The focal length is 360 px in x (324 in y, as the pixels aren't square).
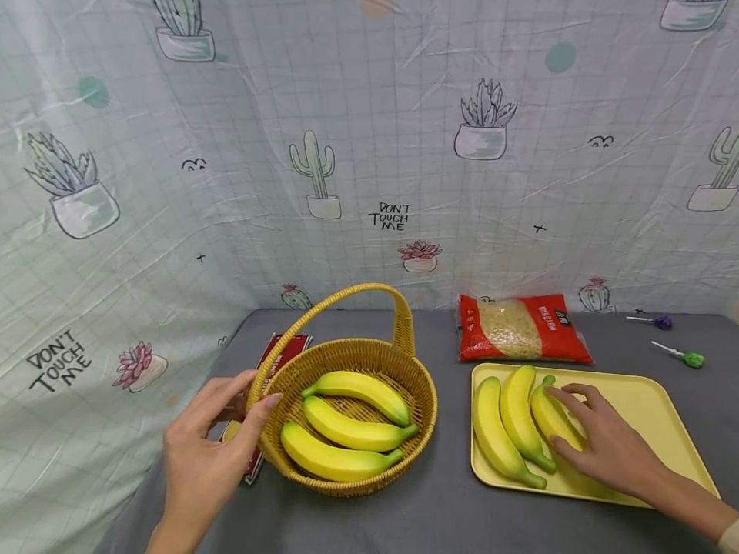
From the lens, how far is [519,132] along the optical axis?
524mm

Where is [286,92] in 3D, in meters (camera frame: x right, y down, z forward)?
(-0.115, -0.287, 0.524)

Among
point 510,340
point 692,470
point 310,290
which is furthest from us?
point 310,290

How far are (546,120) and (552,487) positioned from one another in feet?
1.844

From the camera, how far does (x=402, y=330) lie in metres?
0.556

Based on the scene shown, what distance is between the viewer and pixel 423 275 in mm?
723

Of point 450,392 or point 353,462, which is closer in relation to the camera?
point 353,462

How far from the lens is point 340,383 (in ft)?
1.934

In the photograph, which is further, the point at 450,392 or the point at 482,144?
the point at 450,392

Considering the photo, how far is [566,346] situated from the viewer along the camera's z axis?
620mm

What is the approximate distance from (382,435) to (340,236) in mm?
375

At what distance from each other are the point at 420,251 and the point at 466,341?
0.204 meters

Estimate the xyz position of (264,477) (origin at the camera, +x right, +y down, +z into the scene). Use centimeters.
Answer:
(-14.6, 31.3, 52.1)

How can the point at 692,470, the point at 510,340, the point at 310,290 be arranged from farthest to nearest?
1. the point at 310,290
2. the point at 510,340
3. the point at 692,470

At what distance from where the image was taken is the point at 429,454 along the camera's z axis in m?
0.514

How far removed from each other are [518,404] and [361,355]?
26.5 cm

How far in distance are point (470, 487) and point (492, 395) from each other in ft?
0.481

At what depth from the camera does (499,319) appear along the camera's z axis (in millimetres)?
677

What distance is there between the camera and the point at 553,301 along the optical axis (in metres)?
0.719

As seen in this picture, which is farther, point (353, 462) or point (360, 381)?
point (360, 381)

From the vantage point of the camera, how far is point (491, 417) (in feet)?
1.698

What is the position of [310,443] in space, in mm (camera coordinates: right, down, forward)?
(-81, 257, 510)

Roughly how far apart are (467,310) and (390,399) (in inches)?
10.75
